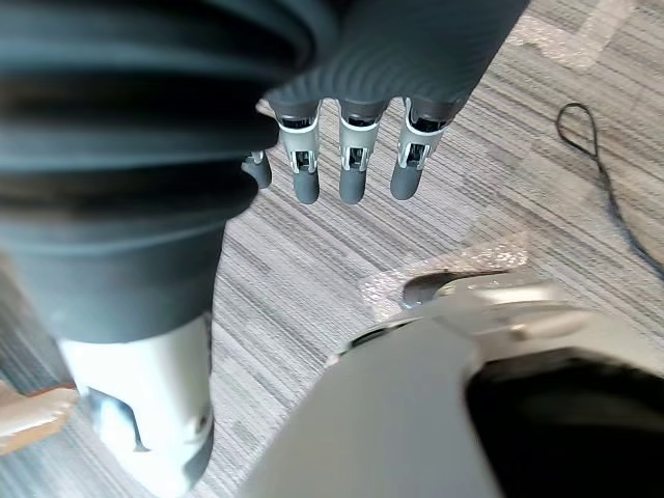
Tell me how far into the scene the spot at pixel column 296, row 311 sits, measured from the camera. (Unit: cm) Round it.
The camera is 64 centimeters from the spot at pixel column 296, row 311.
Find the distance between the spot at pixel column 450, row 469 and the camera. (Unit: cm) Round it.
That's 10 centimeters.
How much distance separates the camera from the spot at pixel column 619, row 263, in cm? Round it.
Its depth is about 51 centimeters.
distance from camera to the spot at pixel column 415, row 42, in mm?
Roughly 68 millimeters.
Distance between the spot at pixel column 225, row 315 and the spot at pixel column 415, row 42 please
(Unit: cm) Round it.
It comes to 69 centimeters.
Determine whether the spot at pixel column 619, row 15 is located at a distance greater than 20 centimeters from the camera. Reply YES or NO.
YES
